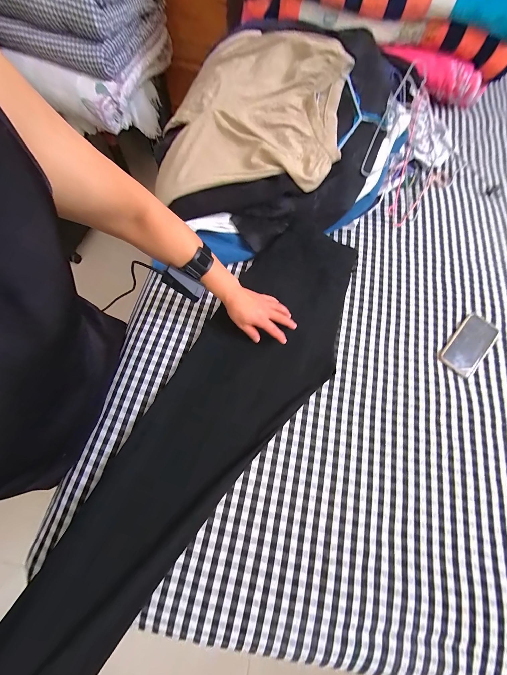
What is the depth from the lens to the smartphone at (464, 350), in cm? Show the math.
Opposite edges: (487, 321), (451, 369)
True size across the view ~ 14.8 cm
Size in pixels = sqrt((487 - 451)**2 + (369 - 321)**2) = 60 px
Focal length ~ 240 px
Distance = focal length * true size / size in pixels = 240 * 14.8 / 60 = 59.2 cm
